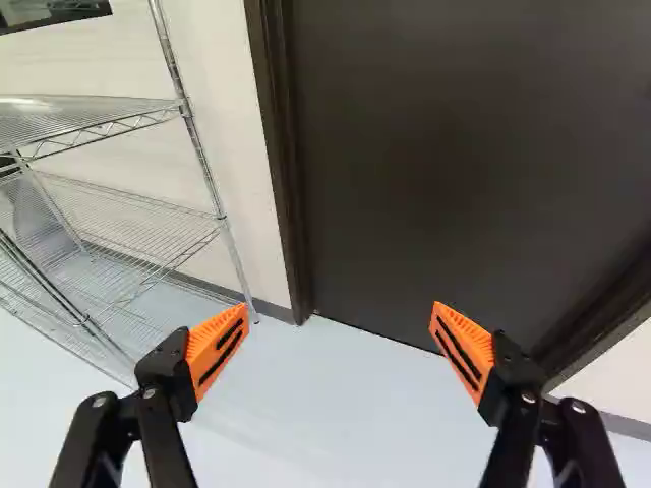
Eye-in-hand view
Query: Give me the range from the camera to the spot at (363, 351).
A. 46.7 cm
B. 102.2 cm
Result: B
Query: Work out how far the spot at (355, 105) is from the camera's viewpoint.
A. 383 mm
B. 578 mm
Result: B
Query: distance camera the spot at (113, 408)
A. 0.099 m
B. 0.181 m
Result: A
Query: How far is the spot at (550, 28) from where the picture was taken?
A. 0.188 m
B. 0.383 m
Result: B
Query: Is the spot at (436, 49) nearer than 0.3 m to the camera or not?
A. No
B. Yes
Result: A
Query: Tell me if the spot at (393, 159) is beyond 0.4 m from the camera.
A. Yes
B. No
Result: A
